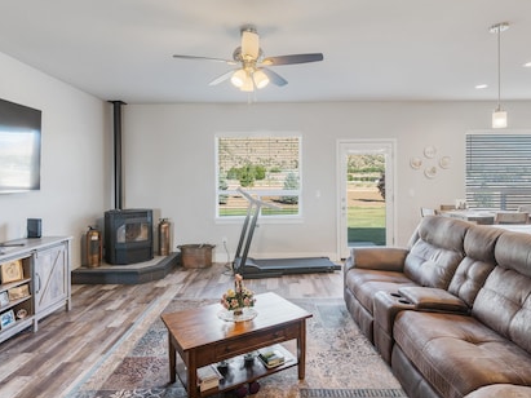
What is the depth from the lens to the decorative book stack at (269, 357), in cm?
236.5
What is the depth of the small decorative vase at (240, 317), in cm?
234.6
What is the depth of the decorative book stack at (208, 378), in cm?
213.1
